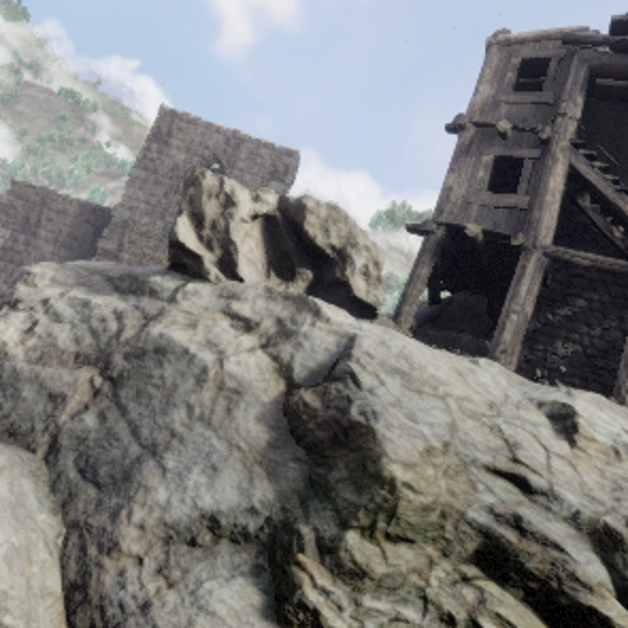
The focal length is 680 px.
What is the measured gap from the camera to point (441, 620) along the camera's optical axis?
783cm

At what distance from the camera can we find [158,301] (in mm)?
11697

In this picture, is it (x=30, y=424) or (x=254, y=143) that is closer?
(x=30, y=424)

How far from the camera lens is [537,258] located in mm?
14433

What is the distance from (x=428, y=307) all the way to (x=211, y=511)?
9.69 meters

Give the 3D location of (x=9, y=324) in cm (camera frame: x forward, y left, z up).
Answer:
(1269, 558, -10)

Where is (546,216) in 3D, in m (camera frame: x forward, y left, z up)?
(14.63, -5.03, 2.20)

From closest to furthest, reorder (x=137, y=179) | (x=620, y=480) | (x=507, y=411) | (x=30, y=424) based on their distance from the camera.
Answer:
(x=620, y=480) → (x=507, y=411) → (x=30, y=424) → (x=137, y=179)

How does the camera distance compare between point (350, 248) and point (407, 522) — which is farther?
point (350, 248)

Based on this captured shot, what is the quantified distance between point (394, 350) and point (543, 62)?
34.3ft

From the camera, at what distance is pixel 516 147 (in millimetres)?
15496

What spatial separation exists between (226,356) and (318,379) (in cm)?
144

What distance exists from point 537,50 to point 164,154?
15666 millimetres

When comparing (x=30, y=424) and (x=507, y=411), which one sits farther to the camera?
(x=30, y=424)

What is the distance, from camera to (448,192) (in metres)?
15.7

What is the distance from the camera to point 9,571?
7692mm

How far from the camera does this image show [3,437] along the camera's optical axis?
10434 millimetres

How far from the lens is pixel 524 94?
15.8m

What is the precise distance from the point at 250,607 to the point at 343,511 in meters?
1.34

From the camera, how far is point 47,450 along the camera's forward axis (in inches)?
396

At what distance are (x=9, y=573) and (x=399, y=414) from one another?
4.51m

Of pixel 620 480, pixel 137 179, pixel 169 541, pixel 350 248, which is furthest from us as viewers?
pixel 137 179

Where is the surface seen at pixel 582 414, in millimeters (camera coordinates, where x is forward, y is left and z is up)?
(9759, -3683, -1281)
